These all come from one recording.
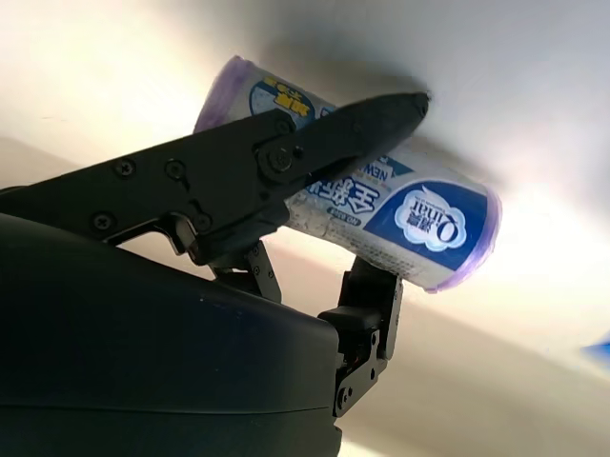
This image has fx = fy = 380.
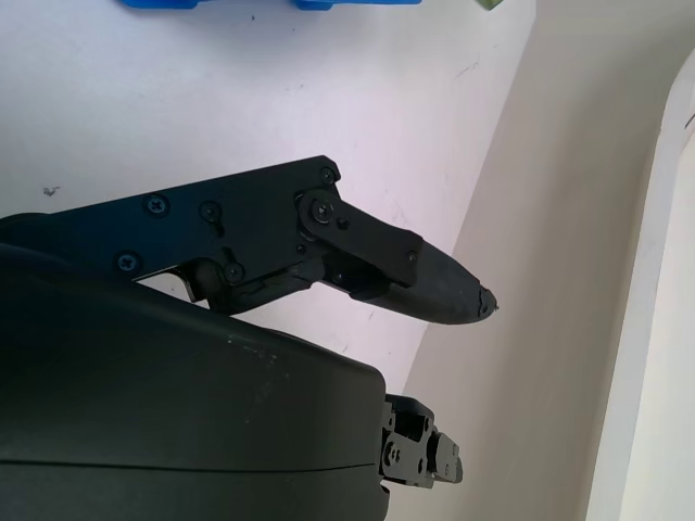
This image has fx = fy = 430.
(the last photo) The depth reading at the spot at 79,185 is 0.156m.
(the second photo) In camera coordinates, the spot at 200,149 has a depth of 0.186m.
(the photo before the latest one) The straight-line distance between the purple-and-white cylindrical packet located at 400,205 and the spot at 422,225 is 0.010m.
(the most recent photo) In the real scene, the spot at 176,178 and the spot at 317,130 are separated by 0.085m, point to point.
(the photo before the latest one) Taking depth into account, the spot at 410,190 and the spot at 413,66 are 0.041m apart.
